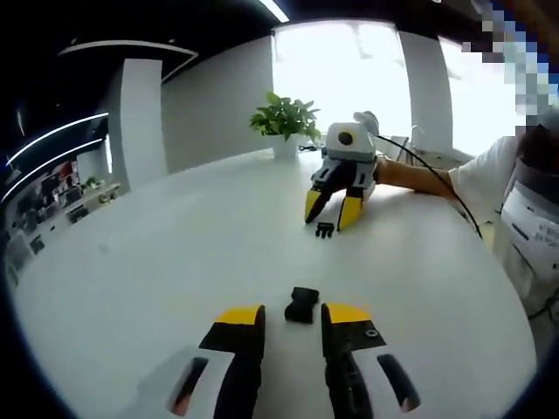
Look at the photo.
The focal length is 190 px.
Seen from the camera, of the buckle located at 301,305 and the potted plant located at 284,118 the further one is the potted plant.
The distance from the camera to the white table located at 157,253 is 19.9 cm.
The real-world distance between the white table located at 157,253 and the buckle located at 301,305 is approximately 19.9 cm.
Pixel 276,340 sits 10.5 cm from the camera.
